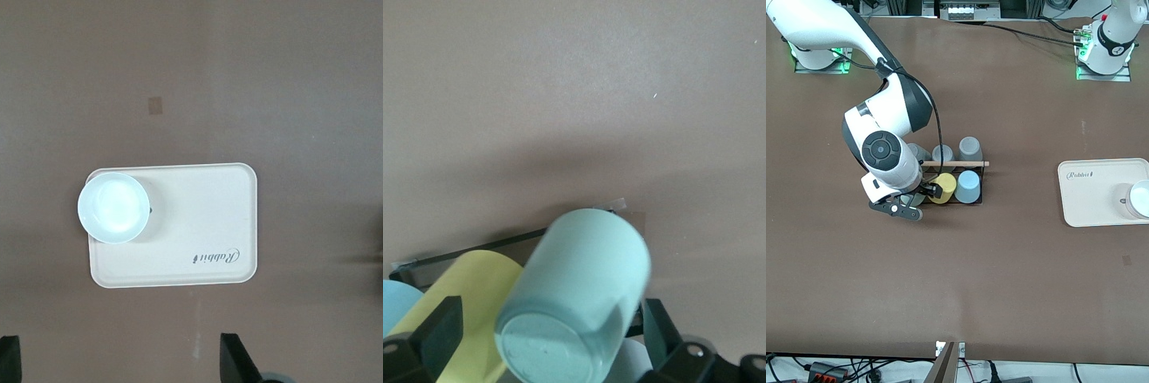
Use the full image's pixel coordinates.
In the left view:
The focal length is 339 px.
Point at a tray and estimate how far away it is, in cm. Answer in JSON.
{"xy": [201, 219], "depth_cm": 61.5}
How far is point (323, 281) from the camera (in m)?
0.630
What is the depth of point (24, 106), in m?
0.591
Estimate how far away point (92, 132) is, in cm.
59.7
